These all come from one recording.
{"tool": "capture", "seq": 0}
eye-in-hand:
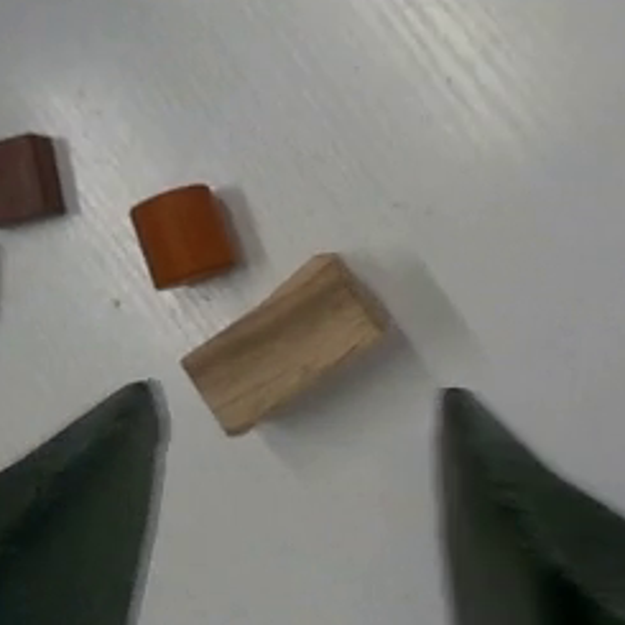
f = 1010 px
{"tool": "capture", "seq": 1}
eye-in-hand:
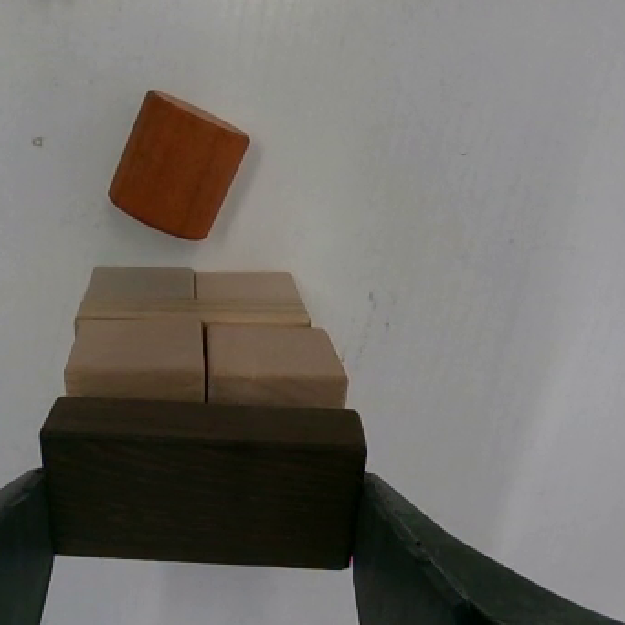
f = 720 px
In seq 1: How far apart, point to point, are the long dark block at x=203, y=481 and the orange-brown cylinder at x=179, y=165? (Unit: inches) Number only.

3.3

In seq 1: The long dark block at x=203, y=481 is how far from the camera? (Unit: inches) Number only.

5.4

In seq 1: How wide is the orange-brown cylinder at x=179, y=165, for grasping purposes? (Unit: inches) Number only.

1.1

